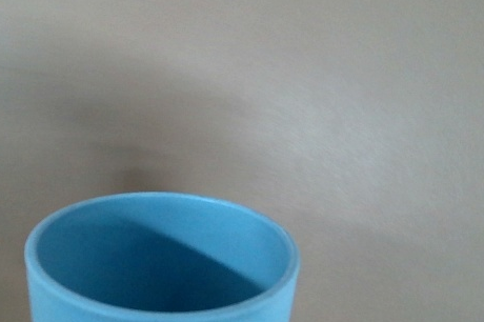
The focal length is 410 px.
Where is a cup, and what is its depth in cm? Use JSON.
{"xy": [162, 290], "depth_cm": 16.0}
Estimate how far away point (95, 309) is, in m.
0.089
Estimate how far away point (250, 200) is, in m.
0.246
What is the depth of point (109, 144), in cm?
24.2
